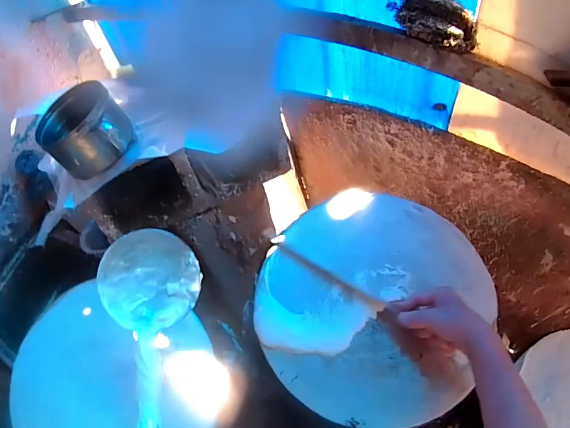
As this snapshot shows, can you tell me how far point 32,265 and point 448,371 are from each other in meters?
1.006

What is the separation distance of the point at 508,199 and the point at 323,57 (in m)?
0.446

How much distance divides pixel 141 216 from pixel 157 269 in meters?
0.352

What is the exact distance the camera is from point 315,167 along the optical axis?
3.241 ft

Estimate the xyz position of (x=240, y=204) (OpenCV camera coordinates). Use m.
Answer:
(-0.090, -0.020, 0.785)

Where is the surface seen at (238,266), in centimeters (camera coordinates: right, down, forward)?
(-10.7, 11.9, 87.2)

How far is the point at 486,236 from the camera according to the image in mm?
793

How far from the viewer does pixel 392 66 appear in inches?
25.38

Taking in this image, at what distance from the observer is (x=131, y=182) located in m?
0.680

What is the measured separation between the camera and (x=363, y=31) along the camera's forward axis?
21.65 inches

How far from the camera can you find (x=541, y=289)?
2.566 feet

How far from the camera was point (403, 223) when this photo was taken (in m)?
0.603

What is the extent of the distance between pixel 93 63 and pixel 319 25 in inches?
27.80

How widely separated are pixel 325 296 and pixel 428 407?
0.709 ft

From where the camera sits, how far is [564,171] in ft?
1.837

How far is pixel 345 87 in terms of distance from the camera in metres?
0.755

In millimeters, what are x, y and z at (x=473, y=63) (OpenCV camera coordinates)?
(276, -229, 490)

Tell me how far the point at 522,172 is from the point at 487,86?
20.6 centimetres
